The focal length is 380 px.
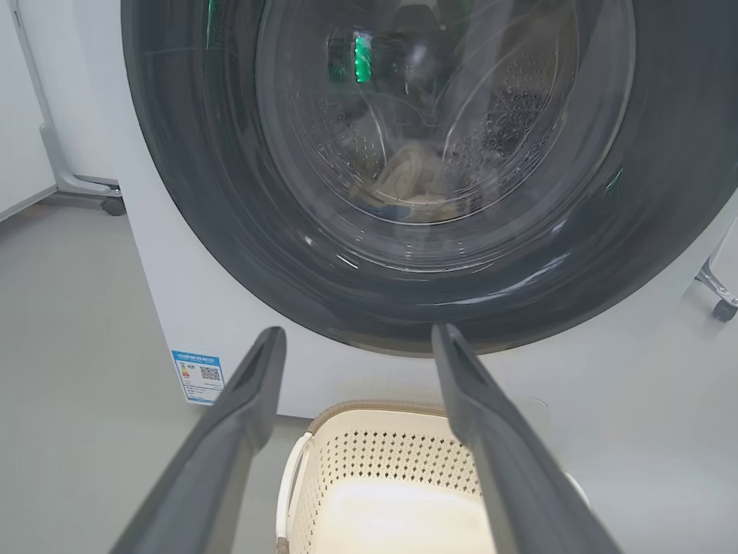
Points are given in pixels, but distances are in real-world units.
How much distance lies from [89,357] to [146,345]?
0.08 m

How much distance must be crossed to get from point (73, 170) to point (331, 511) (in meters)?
0.97

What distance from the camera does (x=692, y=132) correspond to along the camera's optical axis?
0.26m

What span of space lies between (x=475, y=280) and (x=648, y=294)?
0.17 metres

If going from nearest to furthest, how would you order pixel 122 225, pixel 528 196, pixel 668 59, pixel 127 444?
pixel 668 59, pixel 528 196, pixel 127 444, pixel 122 225

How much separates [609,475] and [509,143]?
19.64 inches

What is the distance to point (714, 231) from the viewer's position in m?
0.32

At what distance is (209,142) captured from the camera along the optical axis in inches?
11.10

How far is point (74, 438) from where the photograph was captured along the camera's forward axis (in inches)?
18.71

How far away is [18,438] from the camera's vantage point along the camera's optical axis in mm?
462

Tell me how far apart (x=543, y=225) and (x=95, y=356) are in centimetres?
66.1

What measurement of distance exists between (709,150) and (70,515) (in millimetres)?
700

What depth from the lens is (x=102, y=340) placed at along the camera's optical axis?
60.2 cm

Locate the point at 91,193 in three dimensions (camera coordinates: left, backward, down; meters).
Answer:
(0.695, -0.889, -0.208)

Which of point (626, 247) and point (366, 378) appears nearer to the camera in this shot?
point (626, 247)

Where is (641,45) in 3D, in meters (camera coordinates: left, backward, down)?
(-0.188, -0.256, -0.160)

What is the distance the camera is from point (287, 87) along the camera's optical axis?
28.8cm

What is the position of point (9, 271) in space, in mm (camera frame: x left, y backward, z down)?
(726, -704, -9)

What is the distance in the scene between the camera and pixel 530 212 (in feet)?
1.12

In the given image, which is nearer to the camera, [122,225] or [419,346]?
[419,346]

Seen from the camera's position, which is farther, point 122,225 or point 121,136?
point 122,225

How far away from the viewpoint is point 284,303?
34.8 cm

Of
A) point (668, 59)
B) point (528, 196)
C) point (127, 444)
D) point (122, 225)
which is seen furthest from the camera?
point (122, 225)
